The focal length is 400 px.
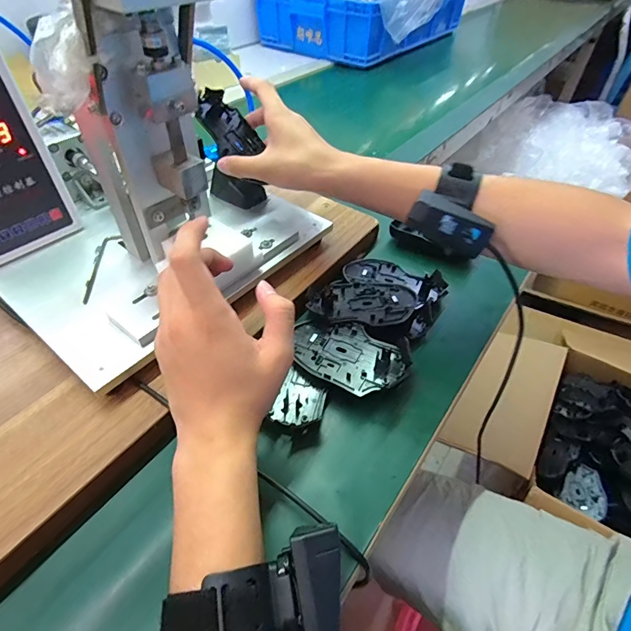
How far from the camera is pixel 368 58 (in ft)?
3.468

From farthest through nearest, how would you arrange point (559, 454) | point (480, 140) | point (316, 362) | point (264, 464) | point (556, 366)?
point (480, 140), point (556, 366), point (559, 454), point (316, 362), point (264, 464)

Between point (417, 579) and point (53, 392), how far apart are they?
1.374ft

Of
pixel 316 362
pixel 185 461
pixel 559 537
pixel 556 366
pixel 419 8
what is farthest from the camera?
pixel 419 8

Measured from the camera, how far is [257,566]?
8.89 inches

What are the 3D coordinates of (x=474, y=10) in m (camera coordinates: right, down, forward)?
(0.685, -1.316, 1.727)

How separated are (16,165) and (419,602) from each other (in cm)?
61.5

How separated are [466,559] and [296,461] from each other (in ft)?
0.808

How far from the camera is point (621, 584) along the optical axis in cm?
38.8

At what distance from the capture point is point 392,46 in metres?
1.074

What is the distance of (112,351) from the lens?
0.334m

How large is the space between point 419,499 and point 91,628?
1.123ft

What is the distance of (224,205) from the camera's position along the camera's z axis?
0.484 meters

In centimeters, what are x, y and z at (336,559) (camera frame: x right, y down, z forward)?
(1.3, 14.6, 24.0)

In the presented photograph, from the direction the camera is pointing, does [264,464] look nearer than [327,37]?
Yes

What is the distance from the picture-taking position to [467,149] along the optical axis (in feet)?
4.032

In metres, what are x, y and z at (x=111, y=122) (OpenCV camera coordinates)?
(-0.149, -0.142, 0.293)

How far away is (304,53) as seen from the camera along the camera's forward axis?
111.2 cm

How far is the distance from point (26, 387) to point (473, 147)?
4.204 feet

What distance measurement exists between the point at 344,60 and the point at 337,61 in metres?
0.017

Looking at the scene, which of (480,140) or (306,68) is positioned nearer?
(306,68)

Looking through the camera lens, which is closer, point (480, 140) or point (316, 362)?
point (316, 362)

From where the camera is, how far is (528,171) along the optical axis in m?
1.149
